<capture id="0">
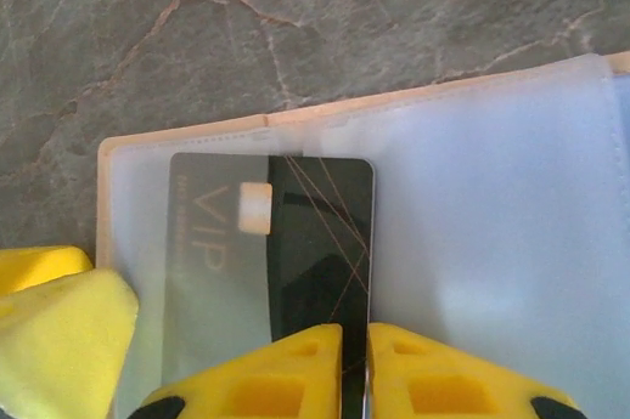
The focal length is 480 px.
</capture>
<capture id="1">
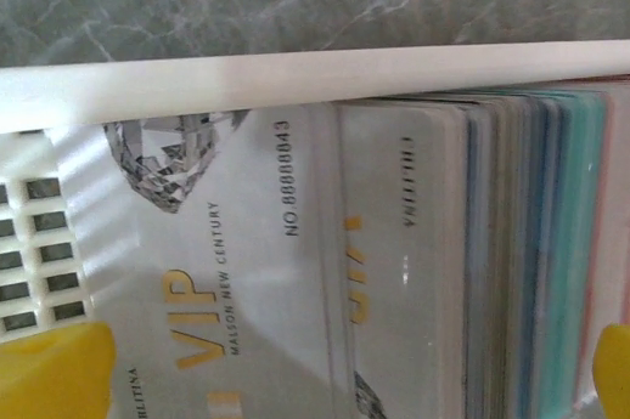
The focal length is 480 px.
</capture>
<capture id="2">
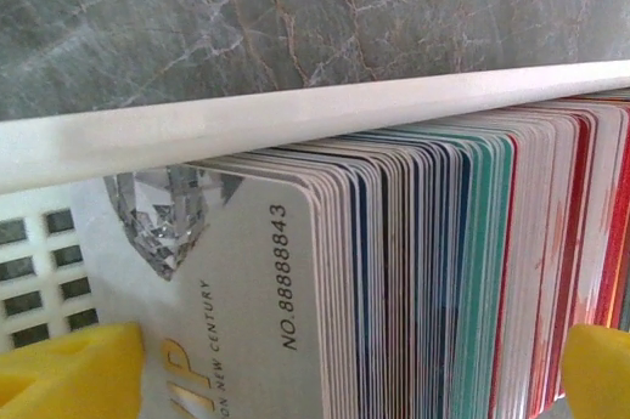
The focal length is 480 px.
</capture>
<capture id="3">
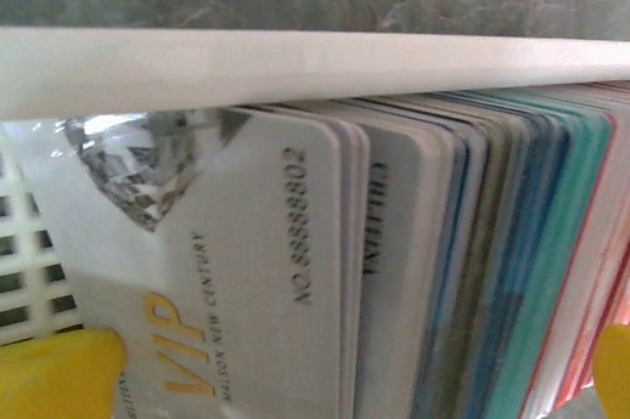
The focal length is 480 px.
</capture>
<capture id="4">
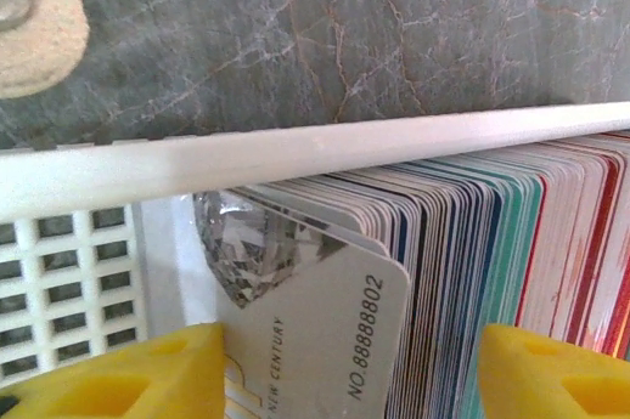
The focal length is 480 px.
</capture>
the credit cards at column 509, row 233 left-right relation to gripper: Right.
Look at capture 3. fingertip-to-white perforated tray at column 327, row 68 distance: 6 centimetres.
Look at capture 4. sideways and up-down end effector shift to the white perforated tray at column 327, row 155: 0 centimetres left and 4 centimetres up.
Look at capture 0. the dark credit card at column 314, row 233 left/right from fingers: 1 centimetre left.
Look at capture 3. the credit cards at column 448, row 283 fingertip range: 3 centimetres.
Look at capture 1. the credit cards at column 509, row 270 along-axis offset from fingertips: 1 centimetre.
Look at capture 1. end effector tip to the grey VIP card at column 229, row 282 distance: 3 centimetres.
